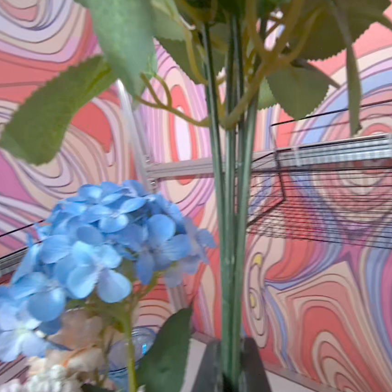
For this image, is the camera closer to the surface at 101,239 or not, when compared with the surface at 35,192? Yes or no?
Answer: yes
For this image, is the camera closer to the surface at 124,241 or not, when compared with the surface at 8,231? Yes or no?
Answer: yes
For this image, is the camera closer to the surface at 85,214 or not, when compared with the surface at 308,192? Yes or no?
Answer: yes
